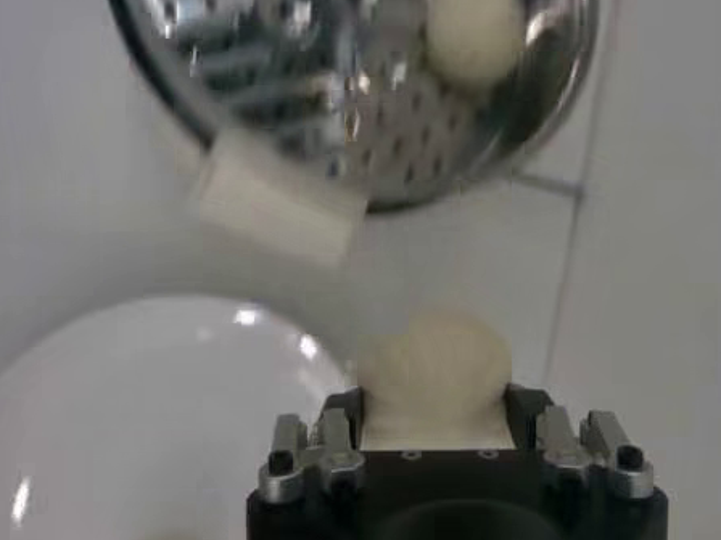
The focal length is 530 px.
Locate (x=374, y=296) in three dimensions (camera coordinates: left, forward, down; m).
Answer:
(-0.014, 0.510, 0.026)

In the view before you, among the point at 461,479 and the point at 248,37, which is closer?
the point at 461,479

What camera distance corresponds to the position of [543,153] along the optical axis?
584 mm

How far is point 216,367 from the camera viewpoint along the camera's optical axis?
0.45 metres

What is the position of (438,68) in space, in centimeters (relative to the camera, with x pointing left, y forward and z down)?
(-5.6, 37.4, -14.3)

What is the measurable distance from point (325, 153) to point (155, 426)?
0.853 ft

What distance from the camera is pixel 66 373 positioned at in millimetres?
408

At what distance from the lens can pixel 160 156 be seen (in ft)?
1.49

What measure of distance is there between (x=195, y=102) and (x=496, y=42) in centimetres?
19.7

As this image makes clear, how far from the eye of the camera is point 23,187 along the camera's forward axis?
1.382ft

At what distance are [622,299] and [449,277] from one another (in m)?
0.18

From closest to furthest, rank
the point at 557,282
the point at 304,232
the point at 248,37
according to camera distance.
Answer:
the point at 304,232 < the point at 248,37 < the point at 557,282

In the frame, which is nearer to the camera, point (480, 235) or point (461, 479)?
point (461, 479)

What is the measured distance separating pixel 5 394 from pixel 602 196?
59.5 centimetres

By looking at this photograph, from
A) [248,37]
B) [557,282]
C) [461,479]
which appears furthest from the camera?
[557,282]

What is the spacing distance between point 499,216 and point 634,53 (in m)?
0.27

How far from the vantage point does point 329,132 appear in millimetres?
349

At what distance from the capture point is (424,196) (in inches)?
12.56

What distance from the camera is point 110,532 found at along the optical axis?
1.382ft

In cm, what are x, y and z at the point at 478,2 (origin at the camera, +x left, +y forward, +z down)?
(-7.9, 34.8, -17.8)

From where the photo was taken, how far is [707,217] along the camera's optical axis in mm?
458

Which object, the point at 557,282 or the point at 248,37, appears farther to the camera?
the point at 557,282

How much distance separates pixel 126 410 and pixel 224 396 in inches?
2.88
